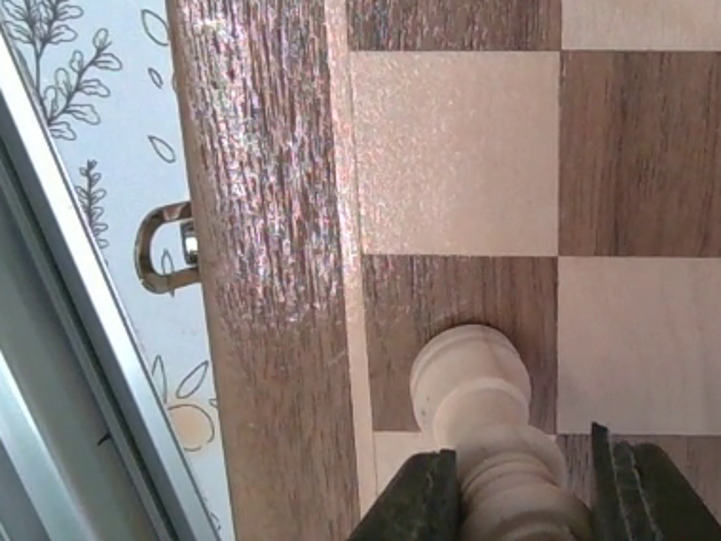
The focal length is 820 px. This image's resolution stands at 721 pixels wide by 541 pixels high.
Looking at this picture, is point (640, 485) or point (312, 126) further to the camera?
point (312, 126)

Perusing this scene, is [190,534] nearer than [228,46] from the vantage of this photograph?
No

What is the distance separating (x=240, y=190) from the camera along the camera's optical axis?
0.128m

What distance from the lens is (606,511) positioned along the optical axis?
0.078 meters

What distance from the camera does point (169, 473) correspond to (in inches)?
7.98

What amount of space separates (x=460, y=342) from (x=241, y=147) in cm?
4.3

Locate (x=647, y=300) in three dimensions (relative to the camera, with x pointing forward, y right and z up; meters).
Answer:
(0.120, 0.044, -0.005)

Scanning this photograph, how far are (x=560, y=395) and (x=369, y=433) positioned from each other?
32 mm

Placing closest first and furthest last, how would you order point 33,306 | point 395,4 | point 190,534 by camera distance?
point 395,4, point 33,306, point 190,534

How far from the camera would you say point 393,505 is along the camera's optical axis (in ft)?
0.261

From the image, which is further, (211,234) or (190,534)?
(190,534)

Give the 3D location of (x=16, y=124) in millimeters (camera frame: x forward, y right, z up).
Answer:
(171, -65, 29)

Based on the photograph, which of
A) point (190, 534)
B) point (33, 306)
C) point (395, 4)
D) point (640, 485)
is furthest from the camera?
point (190, 534)

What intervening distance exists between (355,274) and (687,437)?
0.059m

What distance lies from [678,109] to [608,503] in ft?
0.190

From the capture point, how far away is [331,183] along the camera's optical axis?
124 millimetres

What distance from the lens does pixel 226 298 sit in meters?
0.135

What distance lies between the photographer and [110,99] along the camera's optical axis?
0.153 m

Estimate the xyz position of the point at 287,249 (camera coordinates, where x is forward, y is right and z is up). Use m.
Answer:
(0.130, -0.011, 0.003)

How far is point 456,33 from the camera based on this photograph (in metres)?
0.112

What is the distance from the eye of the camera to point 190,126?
0.413 ft

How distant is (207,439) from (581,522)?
0.338 feet

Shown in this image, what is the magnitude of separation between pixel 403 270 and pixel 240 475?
0.048 metres
